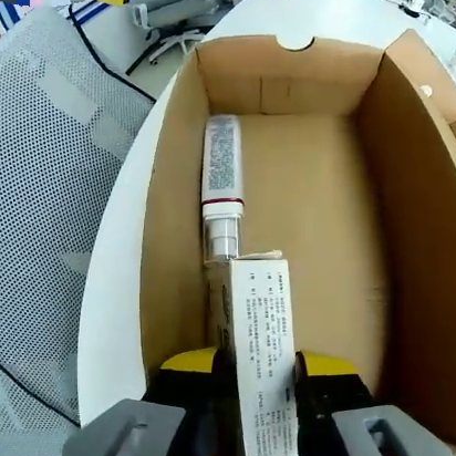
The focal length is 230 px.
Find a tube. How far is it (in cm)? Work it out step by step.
Pixel: (223, 205)
Edge pixels: (201, 188), (241, 188)
Apparent size = 241 - 201 = 40 px
Real size ~ 2.7 cm
Depth = focal length * real size / apparent size = 230 * 2.7 / 40 = 15.5 cm
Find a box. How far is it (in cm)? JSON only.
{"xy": [361, 183], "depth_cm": 17.9}
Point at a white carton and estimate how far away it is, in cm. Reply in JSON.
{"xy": [250, 289], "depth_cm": 8.7}
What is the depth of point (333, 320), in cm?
15.2
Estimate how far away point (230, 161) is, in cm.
15.5
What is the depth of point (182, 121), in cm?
12.3
